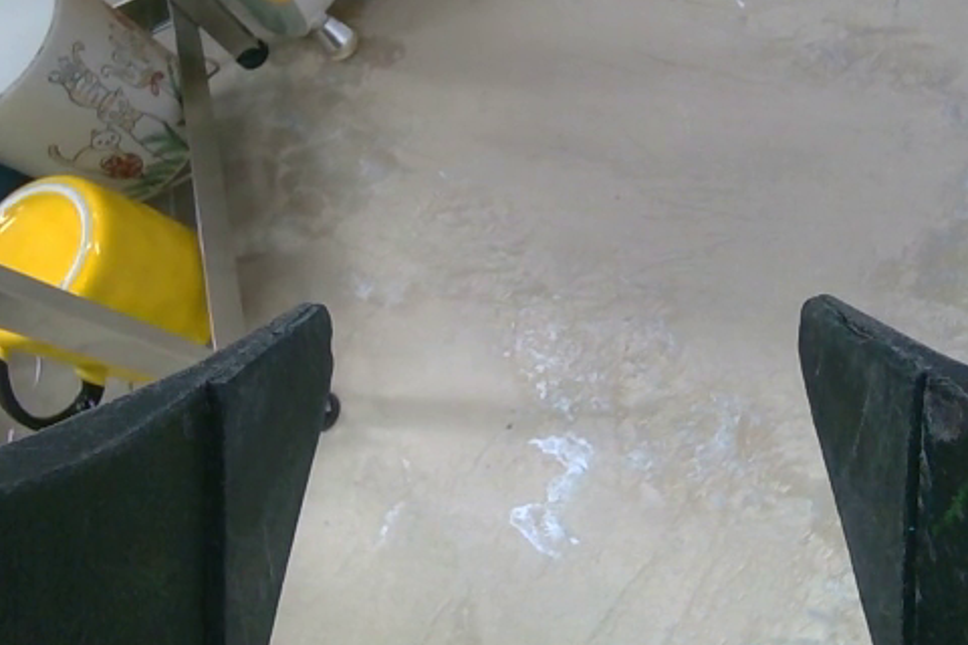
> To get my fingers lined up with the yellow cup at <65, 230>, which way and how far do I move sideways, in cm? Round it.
left: 23 centimetres
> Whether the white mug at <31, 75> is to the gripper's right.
nope
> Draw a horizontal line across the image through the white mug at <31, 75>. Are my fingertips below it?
yep
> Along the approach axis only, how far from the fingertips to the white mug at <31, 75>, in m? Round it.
approximately 0.21 metres
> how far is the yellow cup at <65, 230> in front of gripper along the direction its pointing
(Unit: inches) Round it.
approximately 6 inches
